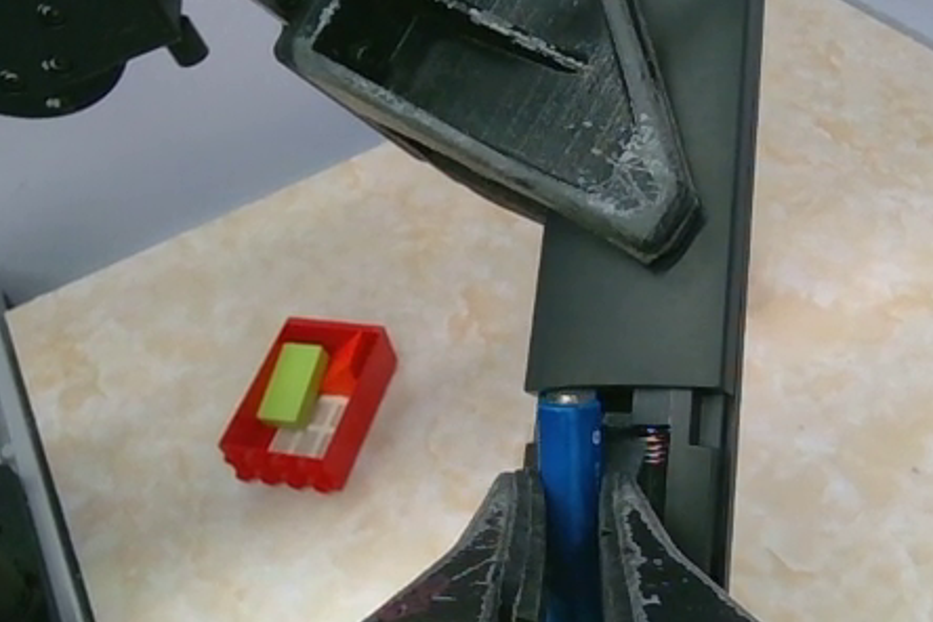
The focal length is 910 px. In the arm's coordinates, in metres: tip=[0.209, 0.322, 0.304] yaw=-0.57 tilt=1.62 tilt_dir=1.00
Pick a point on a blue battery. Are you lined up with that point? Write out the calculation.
Blue battery: pixel (568, 415)
Going straight down, the gripper lands at: (572, 492)
Offset right in the image ≈ 0.001 m
Offset up in the image ≈ 0.002 m
Image right, in the arm's axes = (cos(yaw), sin(yaw)) = (cos(-0.57), sin(-0.57)) = (0.842, -0.540)
Image up, in the arm's axes = (-sin(yaw), cos(yaw)) = (0.540, 0.842)
Move = offset right × image right + offset up × image up = 0.001 × (0.842, -0.540) + 0.002 × (0.540, 0.842) = (0.002, 0.001) m
Target = tip + move = (0.209, 0.322) + (0.002, 0.001) = (0.211, 0.323) m
Length of the move = √(0.002² + 0.001²) = 0.002 m
Lined up (within 0.02 m)? 0.002 < 0.02, so yes
